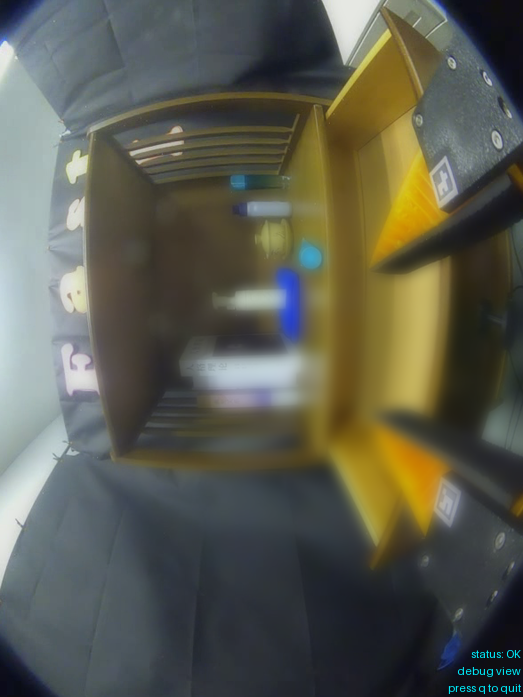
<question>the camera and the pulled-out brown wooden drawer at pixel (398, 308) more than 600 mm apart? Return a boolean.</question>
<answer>False</answer>
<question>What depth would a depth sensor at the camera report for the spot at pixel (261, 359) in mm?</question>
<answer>577 mm</answer>
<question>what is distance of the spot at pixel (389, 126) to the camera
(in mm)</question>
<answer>288 mm</answer>
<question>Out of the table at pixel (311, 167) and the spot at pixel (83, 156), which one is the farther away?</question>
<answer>The spot at pixel (83, 156)</answer>
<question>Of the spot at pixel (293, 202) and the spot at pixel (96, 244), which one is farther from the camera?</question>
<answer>The spot at pixel (293, 202)</answer>
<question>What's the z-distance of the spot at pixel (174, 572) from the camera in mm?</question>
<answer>729 mm</answer>
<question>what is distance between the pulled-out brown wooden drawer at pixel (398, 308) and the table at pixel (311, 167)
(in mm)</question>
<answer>260 mm</answer>
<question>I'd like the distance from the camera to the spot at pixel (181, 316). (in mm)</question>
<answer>727 mm</answer>
